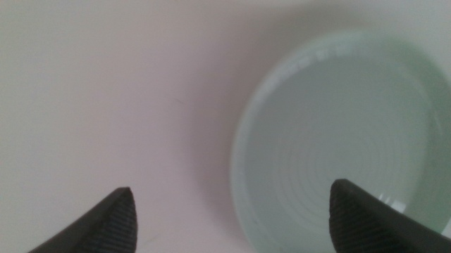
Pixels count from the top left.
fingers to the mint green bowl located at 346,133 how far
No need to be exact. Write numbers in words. Fifteen centimetres
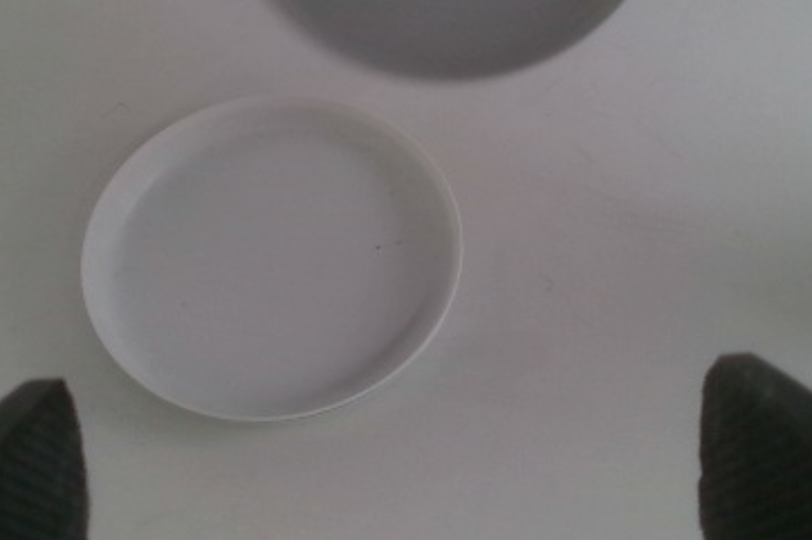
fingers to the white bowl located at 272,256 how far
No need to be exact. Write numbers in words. Forty-one centimetres
